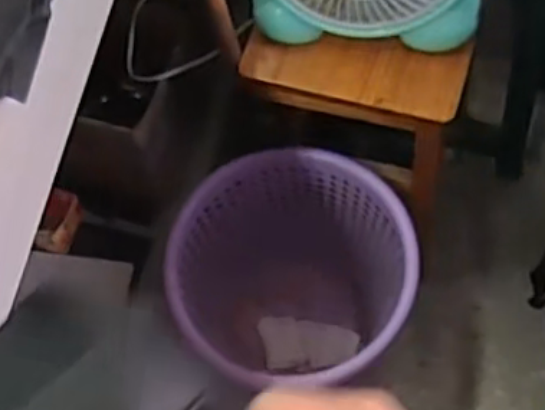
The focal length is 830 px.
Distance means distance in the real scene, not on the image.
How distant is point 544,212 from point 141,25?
629mm

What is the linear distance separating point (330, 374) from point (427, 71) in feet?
1.079

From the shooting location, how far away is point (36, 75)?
52.8 centimetres

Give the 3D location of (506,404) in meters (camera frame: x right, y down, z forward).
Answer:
(0.305, 0.261, 1.099)

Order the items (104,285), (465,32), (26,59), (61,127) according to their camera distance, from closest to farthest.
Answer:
1. (26,59)
2. (61,127)
3. (465,32)
4. (104,285)

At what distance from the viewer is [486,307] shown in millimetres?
1166

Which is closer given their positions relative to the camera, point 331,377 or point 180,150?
point 331,377

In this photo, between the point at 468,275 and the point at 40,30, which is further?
the point at 468,275

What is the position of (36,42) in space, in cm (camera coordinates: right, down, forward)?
(-15.0, -10.3, 52.4)

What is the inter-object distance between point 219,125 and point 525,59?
40.5 centimetres

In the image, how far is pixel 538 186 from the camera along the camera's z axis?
1.218 meters

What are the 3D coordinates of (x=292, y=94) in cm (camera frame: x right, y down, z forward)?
(2.1, -11.5, 87.0)

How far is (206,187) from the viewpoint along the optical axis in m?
0.965

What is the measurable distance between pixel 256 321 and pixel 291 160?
0.270 meters

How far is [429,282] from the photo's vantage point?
120.7cm

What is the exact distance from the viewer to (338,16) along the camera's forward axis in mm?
829

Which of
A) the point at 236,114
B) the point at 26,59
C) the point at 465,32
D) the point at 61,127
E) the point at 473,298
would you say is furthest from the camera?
the point at 473,298

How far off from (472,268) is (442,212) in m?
0.096

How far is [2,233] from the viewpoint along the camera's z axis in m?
0.532

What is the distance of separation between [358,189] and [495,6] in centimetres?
38.2

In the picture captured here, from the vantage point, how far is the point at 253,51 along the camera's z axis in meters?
0.869

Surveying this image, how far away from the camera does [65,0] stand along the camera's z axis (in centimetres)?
55.5
